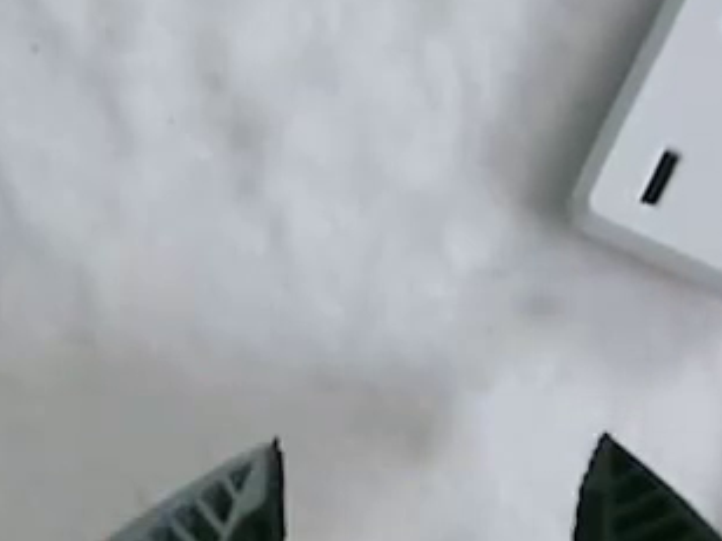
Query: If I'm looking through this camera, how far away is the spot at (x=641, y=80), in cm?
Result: 13.5 cm.
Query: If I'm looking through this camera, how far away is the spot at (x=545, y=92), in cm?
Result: 14.7 cm.
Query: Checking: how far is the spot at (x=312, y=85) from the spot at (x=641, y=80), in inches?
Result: 1.8 in.
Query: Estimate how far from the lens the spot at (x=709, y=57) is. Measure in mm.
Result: 132 mm.
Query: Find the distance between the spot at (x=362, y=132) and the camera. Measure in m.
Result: 0.151 m.
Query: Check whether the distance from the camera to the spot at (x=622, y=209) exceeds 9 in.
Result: No.
